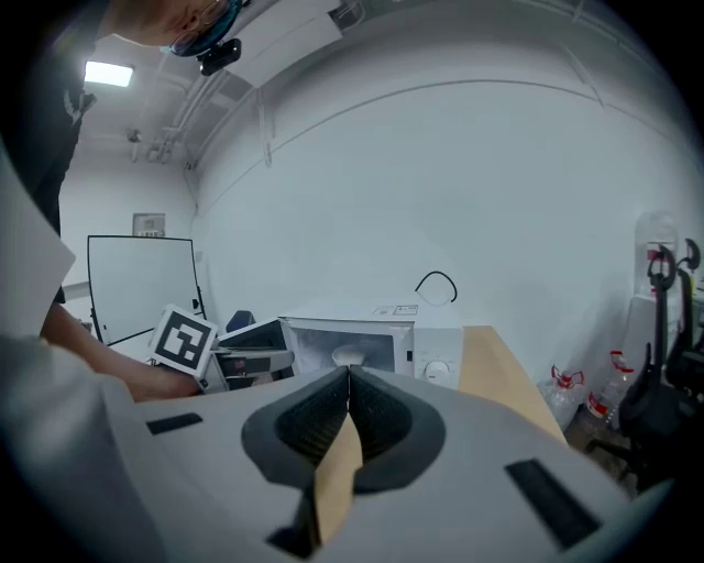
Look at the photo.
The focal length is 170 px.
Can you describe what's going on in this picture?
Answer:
A wide fisheye view looks past a pair of dark gripper fingers toward a white appliance on a table in a plain white room. At the left, a person in dark clothing leans in with an arm near a device carrying a black-and-white square marker. A whiteboard stands in the background on the left, with a black chair and some plastic bottles on the right.
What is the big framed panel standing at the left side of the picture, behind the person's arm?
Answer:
A whiteboard
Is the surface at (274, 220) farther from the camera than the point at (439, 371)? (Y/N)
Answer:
Y
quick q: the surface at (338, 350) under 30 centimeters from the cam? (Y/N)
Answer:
N
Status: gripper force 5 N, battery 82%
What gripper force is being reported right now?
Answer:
The reported gripper force is 5 N.
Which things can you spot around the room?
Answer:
Microwave, whiteboard, plastic bottles, black chair, ceiling light, person
